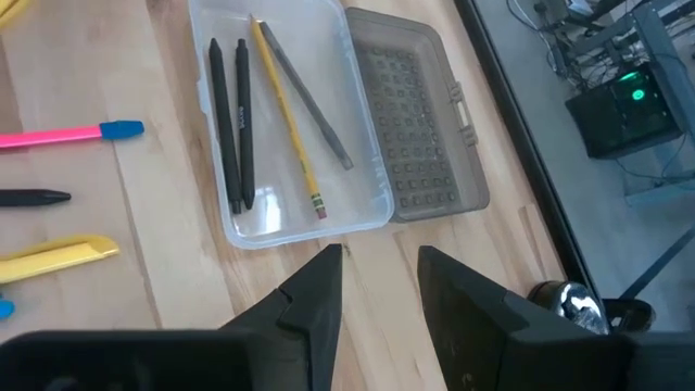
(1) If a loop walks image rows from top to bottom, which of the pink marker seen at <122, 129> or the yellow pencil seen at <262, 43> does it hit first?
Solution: The yellow pencil.
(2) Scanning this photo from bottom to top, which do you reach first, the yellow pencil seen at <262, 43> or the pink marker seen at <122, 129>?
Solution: The pink marker.
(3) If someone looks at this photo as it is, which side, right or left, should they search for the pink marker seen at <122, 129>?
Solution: Left.
